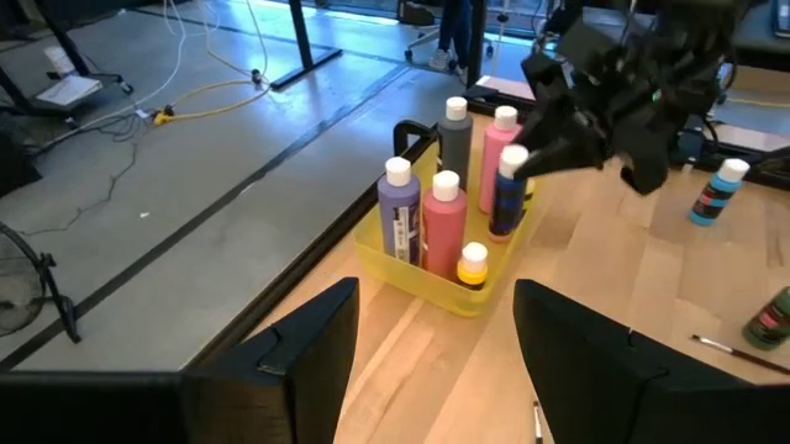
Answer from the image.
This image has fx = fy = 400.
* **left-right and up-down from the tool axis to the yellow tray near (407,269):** left by 0.1 cm, then down by 15.3 cm
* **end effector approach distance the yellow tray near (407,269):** 32.9 cm
